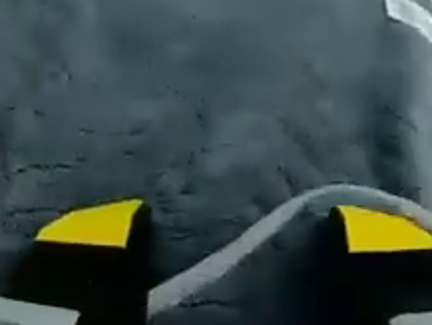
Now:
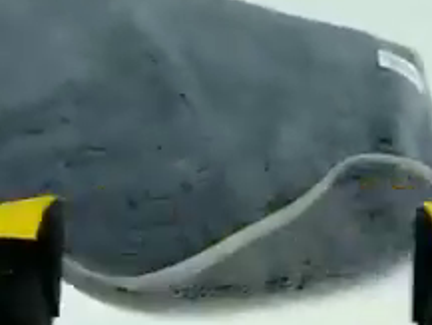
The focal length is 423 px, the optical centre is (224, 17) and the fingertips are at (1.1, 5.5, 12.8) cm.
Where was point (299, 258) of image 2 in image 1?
out of view
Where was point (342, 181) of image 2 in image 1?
[300, 227]
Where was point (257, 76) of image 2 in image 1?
[202, 21]
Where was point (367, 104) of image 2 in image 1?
[364, 78]
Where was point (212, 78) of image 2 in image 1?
[131, 23]
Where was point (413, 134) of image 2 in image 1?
[430, 133]
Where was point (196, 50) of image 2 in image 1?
out of view
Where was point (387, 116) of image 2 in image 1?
[391, 99]
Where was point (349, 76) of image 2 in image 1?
[341, 28]
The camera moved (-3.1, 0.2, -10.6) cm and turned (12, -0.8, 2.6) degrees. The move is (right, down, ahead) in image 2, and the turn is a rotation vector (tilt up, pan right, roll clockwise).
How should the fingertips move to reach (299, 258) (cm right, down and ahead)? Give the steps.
Same point in image 1: out of view, so can't triangulate
Estimated depth ≈ 16.7 cm
Right of the camera ≈ 3.4 cm
Down from the camera ≈ 10.9 cm
From the fingertips = (right, down, depth) - fingertips = (3.4, 10.9, 16.7) - (1.1, 5.5, 12.8) = (2.3, 5.4, 3.9) cm
Between the fingers? no
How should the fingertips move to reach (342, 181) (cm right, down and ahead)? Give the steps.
Same point in image 1: (300, 227)
Lens distortion: large, but it mostly cancels out here
With the camera's turn undone = (300, 227) rotated by (-12, 0.8, -2.6) degrees = (330, 349)
Disparity in y = 349 - 181 = 168 px
Pixels from centre = 349 - 17 = 332 px
Depth = (focal length * move down - pixels from centre * move ahead) / disparity = (423 * 0.2 - 332 * (-10.6)) / 168 = (84.6 - (-3519.2)) / 168 = 3603.8 / 168 = 21.5 cm
Right of the camera ≈ 6.5 cm
Down from the camera ≈ 9.0 cm
From the fingertips = (right, down, depth) - fingertips = (6.5, 9.0, 21.5) - (1.1, 5.5, 12.8) = (5.4, 3.5, 8.7) cm
Between the fingers? no
